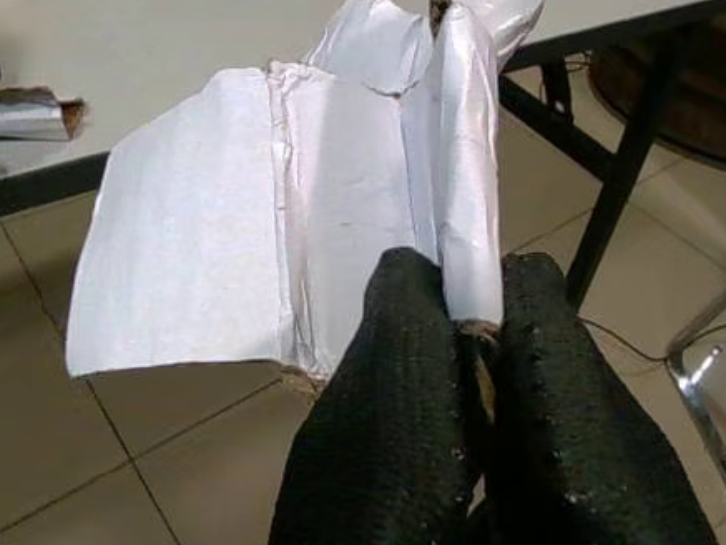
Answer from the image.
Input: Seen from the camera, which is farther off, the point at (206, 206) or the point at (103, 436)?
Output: the point at (103, 436)
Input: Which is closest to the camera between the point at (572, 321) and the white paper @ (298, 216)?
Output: the point at (572, 321)
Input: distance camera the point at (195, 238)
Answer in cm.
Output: around 12.1 centimeters
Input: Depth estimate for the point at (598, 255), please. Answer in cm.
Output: around 72.1 centimeters
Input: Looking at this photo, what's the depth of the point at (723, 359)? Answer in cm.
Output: around 105.9 centimeters
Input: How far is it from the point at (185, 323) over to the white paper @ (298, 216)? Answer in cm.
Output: around 2.8 centimeters
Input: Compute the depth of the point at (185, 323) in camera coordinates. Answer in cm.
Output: around 11.3 centimeters
